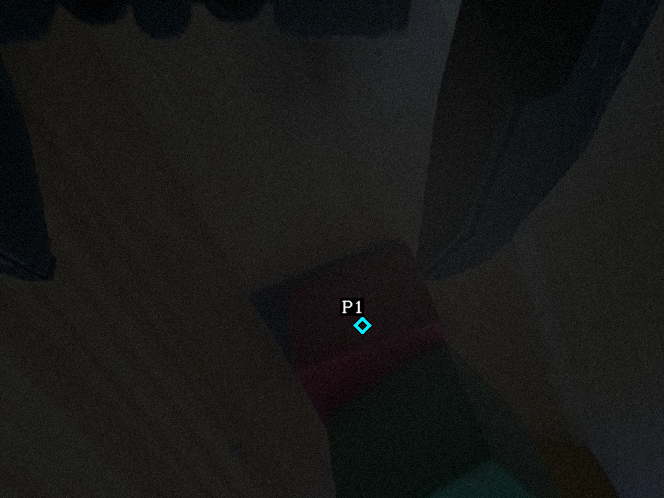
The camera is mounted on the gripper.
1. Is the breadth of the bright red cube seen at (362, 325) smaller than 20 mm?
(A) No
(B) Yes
(A) No
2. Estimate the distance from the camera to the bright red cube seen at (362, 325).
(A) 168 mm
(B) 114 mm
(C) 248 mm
(A) 168 mm
